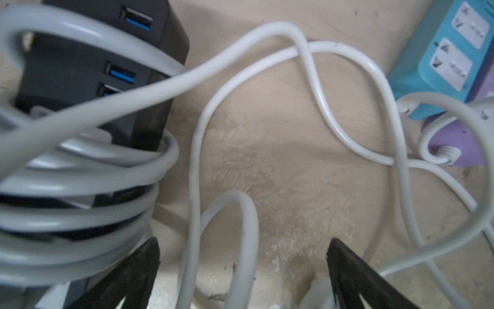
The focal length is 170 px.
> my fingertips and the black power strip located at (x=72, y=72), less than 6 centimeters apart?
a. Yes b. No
b
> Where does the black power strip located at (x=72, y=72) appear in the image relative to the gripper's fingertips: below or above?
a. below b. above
b
